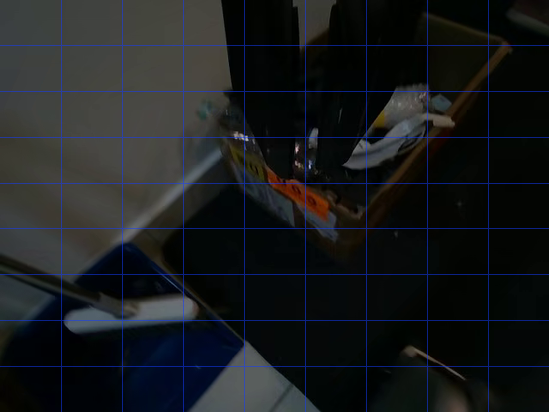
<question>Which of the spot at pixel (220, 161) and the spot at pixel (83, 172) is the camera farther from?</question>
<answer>the spot at pixel (220, 161)</answer>
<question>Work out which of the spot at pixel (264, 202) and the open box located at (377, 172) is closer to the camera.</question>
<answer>the open box located at (377, 172)</answer>
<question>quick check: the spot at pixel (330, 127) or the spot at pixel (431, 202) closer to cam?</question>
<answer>the spot at pixel (330, 127)</answer>
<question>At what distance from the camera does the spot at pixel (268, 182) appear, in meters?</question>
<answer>0.420 meters</answer>
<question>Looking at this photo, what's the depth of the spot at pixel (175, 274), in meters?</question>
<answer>0.482 meters</answer>
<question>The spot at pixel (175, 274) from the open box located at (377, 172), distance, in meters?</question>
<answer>0.302 meters</answer>
